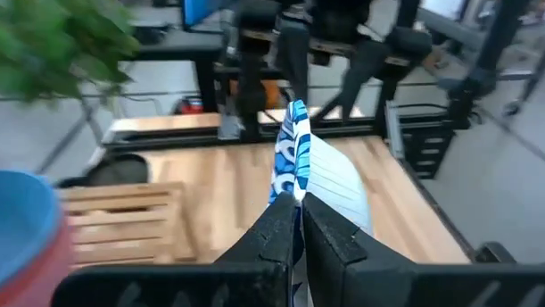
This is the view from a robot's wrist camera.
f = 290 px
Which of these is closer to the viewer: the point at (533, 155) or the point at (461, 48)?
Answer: The point at (533, 155).
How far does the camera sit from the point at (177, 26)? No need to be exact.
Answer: 122 cm.
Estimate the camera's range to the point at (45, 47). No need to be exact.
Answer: 33 cm.
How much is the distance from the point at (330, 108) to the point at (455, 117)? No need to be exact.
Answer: 38 cm.
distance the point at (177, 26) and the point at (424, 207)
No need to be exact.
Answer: 115 cm.
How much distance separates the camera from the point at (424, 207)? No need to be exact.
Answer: 60 cm.
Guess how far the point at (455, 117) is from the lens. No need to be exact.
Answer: 83 cm.
